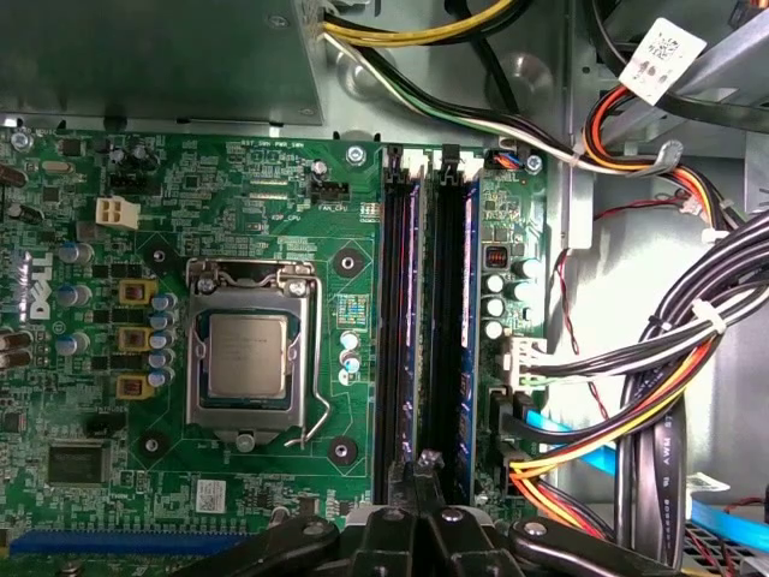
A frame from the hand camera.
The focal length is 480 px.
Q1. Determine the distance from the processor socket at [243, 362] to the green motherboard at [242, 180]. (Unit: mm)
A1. about 72 millimeters

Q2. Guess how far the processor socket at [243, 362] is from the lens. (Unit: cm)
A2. about 18.4 centimeters

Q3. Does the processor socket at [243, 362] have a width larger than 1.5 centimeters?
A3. yes

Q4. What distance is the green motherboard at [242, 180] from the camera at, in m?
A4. about 0.191 meters

